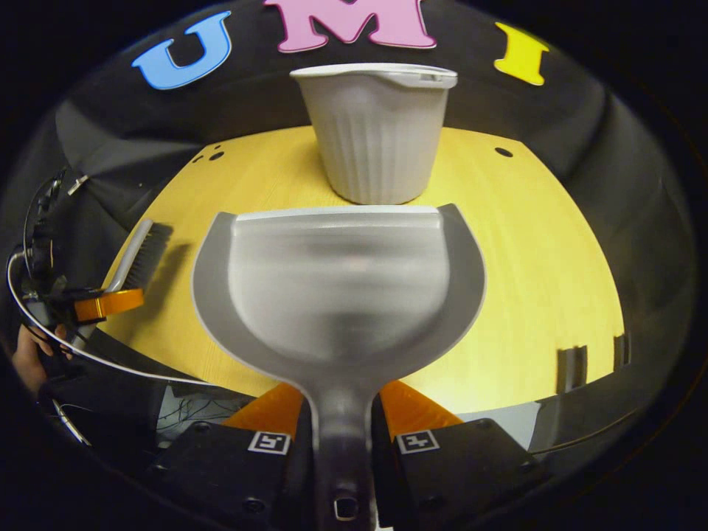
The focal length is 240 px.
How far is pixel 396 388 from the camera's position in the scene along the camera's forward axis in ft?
0.369

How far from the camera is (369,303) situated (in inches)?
6.57

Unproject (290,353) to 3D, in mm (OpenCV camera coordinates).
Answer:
(-43, 69, 148)

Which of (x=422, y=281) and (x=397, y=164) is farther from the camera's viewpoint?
(x=397, y=164)

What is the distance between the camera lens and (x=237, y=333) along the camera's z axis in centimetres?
14.1

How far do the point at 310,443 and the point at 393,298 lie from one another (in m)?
0.123

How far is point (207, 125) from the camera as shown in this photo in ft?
1.805

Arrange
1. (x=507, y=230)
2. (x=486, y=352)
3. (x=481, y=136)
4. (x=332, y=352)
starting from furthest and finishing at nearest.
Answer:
(x=481, y=136) > (x=507, y=230) > (x=486, y=352) > (x=332, y=352)

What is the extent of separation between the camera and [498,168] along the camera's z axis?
437 mm

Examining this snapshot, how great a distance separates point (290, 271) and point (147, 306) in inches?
13.43

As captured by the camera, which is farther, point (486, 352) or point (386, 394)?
point (486, 352)

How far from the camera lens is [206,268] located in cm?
15.2

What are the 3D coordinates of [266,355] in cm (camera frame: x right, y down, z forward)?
(-5.6, 6.6, 13.6)

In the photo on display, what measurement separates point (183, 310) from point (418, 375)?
1.127 feet

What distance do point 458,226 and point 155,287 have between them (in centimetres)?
47.1

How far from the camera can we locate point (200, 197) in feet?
1.505

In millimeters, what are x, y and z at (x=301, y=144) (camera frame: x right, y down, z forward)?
(-136, -371, 550)

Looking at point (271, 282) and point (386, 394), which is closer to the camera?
point (386, 394)

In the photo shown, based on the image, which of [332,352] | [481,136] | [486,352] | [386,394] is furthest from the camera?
[481,136]

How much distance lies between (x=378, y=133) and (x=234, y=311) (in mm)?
264

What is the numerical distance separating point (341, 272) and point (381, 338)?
0.062 meters

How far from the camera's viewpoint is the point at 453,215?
179mm

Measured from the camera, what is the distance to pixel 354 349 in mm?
150
